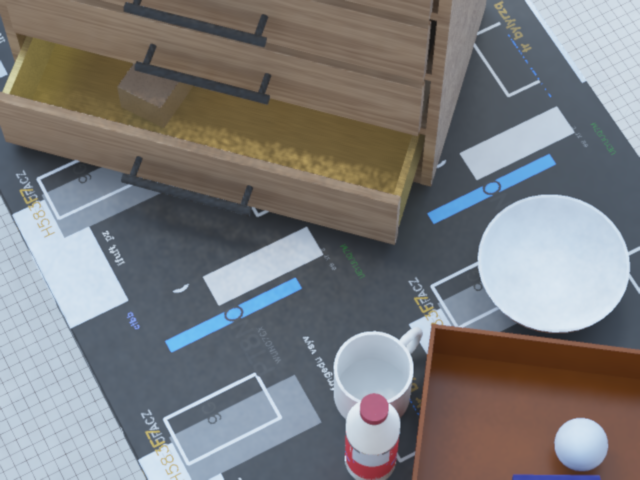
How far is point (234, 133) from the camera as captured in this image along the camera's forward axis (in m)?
2.117

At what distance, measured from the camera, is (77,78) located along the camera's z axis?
2150mm

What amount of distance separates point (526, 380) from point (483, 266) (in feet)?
0.450

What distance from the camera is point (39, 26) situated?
201.2 centimetres

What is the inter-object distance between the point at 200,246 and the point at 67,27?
293mm

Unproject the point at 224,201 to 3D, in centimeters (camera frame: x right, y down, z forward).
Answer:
(-10.8, -4.3, 201.7)

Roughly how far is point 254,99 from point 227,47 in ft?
0.208

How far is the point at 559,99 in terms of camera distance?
2154mm

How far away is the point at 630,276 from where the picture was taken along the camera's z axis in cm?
205.2

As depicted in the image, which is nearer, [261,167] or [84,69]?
[261,167]

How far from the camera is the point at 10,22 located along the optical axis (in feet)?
6.718

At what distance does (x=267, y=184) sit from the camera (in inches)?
79.22

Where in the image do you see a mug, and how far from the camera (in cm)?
(375,369), 200.0 cm

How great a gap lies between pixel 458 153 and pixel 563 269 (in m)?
0.192

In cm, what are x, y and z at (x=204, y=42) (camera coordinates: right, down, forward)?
(-12.5, -21.4, 193.6)

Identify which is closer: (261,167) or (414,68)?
(414,68)

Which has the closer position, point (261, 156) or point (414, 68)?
point (414, 68)

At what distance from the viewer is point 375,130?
6.949ft

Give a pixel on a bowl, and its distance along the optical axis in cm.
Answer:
(553, 263), 205.5 cm
